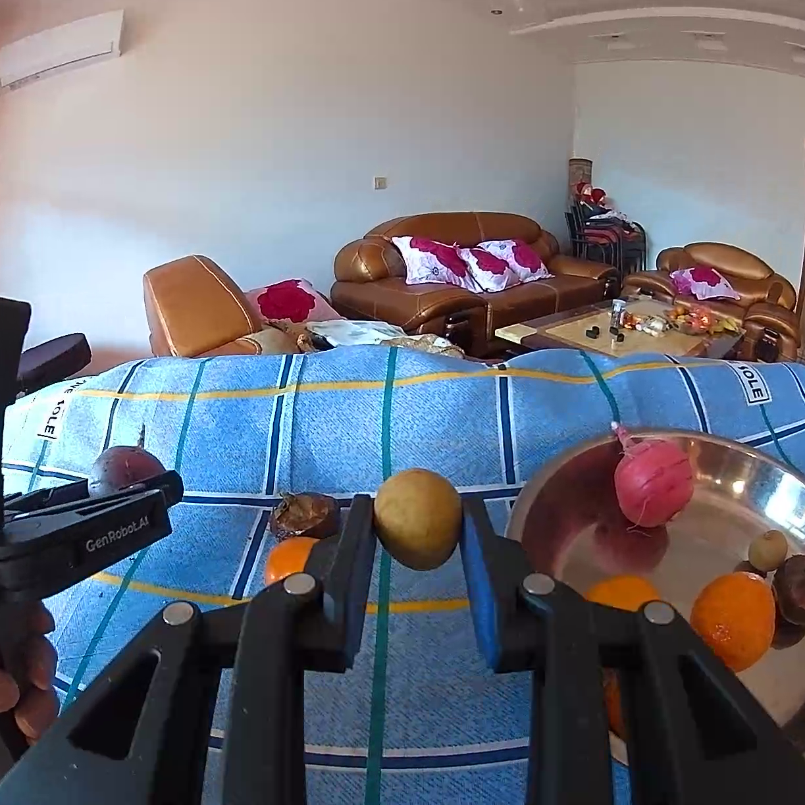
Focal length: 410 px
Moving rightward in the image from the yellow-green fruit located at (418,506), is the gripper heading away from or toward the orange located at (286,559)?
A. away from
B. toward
A. away from
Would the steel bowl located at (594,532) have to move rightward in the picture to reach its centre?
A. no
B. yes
A. no
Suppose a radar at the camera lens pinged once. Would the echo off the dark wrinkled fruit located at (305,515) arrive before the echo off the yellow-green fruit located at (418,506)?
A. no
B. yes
A. no
